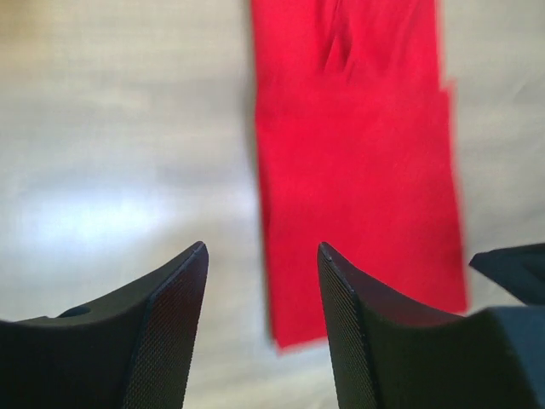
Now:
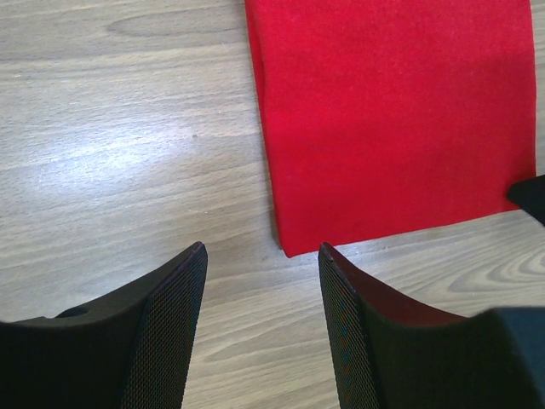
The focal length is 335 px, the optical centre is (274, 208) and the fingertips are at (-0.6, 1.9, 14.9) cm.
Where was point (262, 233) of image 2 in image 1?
[258, 335]
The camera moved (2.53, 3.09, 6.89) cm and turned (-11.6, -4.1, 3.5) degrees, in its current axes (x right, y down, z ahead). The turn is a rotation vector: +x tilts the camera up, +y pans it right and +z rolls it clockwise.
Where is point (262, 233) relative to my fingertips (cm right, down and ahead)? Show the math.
Same point in image 1: (258, 335)
Lens distortion: small
With the camera's turn undone = (258, 335) rotated by (11.6, 4.1, -3.5) degrees = (288, 262)
Parallax in y = 262 − 233 = 29 px
Pixels from centre = 262 − 208 = 54 px
Depth = (focal length × move down − pixels from centre × move ahead) ÷ parallax = (335 × 3.09 − 54 × 6.89) ÷ 29 = (1035.15 − 372.06) ÷ 29 = 663.09 ÷ 29 = 22.9 cm
Right of the camera = (x − centre x) × depth ÷ focal length = (262 − 274) × 22.9 ÷ 335 = -0.8 cm
Down from the camera = (y − centre y) × depth ÷ focal length = (233 − 208) × 22.9 ÷ 335 = 1.7 cm
Offset = (right, down, depth) − fingertips = (-0.8, 1.7, 22.9) − (-0.6, 1.9, 14.9) = (-0.2, -0.2, 8.0) cm
Between the fingers? no
